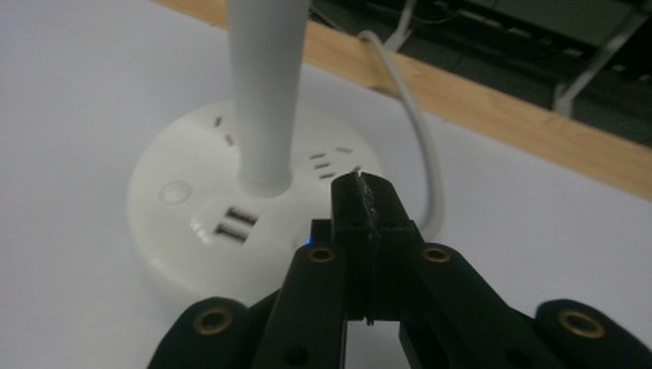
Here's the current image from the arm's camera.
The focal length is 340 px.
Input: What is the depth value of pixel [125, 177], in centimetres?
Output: around 17.6 centimetres
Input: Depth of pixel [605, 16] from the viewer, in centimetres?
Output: around 135.2 centimetres
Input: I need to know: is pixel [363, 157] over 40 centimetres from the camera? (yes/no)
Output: no
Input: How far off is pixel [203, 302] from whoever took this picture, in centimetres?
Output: around 6.1 centimetres
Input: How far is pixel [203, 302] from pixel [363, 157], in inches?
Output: around 4.8 inches
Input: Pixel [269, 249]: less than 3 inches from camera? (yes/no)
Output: no
